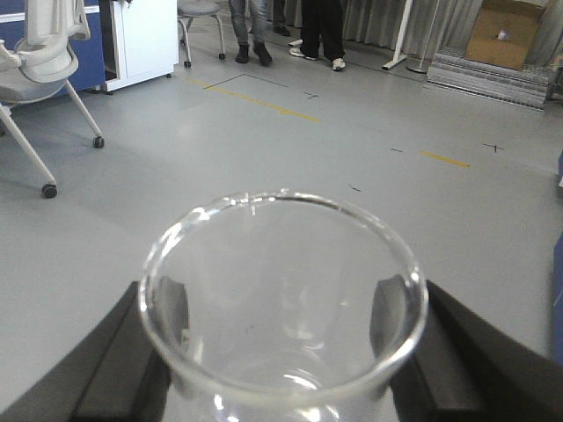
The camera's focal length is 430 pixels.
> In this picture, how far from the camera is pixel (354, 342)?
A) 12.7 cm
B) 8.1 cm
A)
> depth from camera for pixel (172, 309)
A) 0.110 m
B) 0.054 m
A)
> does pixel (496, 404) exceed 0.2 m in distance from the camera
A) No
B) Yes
A)
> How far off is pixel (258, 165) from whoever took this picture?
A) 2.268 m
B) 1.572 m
A)
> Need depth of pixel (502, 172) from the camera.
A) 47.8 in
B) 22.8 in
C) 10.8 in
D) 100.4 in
D)
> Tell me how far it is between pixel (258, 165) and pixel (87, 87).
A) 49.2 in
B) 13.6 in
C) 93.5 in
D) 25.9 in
A)
